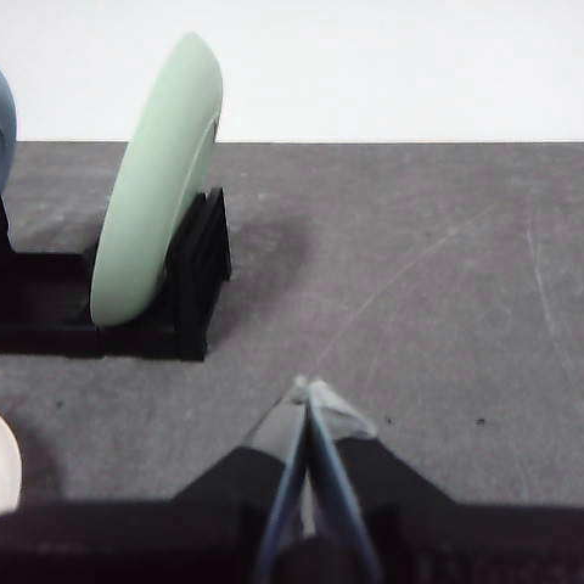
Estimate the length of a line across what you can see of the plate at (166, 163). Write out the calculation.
Physical size ≈ 17.9 cm
Edge pixels: (101, 326), (211, 52)
Apparent size = √((211 − 101)² + (326 − 52)²) = 295 px
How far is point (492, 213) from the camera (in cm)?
55.8
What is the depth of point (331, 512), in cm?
9.7
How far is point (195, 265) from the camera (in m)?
0.343
